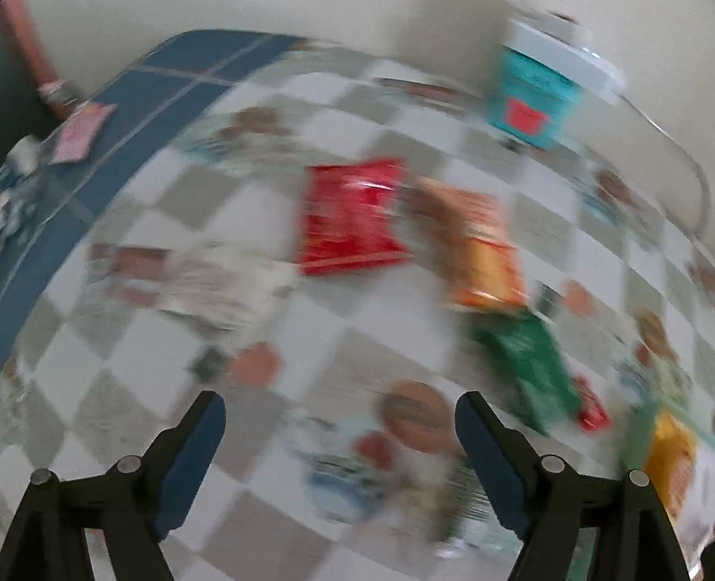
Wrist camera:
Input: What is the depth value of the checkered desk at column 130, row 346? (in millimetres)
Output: 200 millimetres
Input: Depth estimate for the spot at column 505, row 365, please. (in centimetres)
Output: 19.0 centimetres
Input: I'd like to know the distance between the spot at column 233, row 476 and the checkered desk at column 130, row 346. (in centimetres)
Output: 11.8 centimetres
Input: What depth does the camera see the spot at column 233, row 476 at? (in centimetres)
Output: 17.2 centimetres
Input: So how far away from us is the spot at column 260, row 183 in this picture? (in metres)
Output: 0.262 metres
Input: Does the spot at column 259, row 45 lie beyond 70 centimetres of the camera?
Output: no
